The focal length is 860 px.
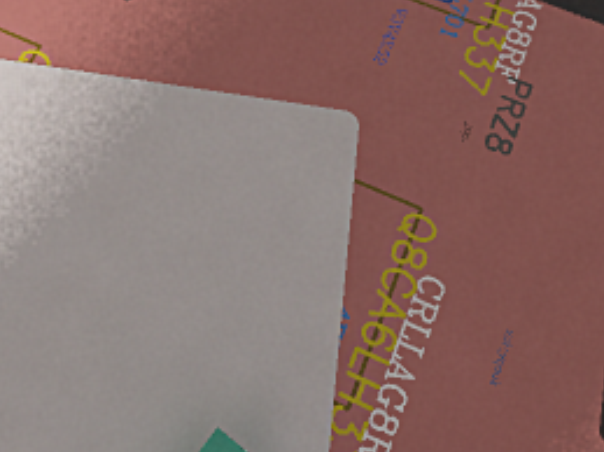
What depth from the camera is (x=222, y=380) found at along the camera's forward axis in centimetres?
43.7

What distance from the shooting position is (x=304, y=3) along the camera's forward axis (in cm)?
50.3

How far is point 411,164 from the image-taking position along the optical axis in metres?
0.48

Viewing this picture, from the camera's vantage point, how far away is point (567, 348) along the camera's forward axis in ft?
1.53

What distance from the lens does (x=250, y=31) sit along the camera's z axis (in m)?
0.49

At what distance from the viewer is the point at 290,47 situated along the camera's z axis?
19.43 inches

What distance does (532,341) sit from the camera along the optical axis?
0.46m
